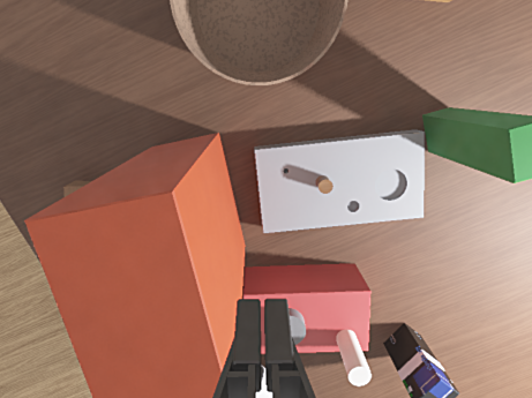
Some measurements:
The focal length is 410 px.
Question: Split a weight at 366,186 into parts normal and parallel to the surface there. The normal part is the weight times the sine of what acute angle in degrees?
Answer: 90

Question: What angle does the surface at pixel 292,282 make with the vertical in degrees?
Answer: 0

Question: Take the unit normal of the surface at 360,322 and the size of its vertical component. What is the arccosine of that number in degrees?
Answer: 0

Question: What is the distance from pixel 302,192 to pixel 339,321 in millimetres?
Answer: 120

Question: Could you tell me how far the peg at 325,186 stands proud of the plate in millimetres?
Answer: 18

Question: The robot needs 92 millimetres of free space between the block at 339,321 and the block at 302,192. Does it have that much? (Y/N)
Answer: N

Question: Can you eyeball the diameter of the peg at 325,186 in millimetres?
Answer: 13

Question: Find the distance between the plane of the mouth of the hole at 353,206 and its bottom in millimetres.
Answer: 6

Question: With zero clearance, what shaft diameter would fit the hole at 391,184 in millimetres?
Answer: 29

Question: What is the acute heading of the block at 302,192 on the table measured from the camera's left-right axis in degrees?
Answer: 6

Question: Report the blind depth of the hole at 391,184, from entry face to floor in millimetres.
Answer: 5

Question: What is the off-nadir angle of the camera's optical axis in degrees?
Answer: 15

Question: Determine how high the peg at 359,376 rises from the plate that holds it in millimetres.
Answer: 51

